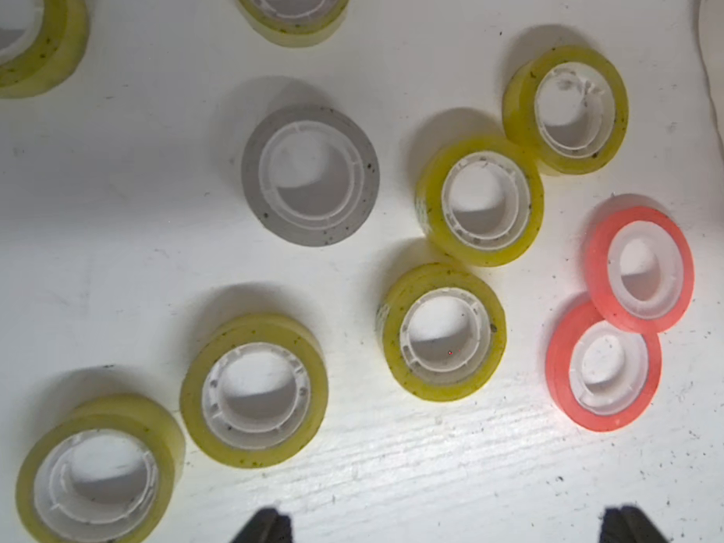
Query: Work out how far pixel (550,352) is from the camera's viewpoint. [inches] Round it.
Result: 9 in
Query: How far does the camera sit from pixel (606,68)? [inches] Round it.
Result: 8 in
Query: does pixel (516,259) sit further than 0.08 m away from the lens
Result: Yes
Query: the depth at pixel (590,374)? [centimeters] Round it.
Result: 22 cm
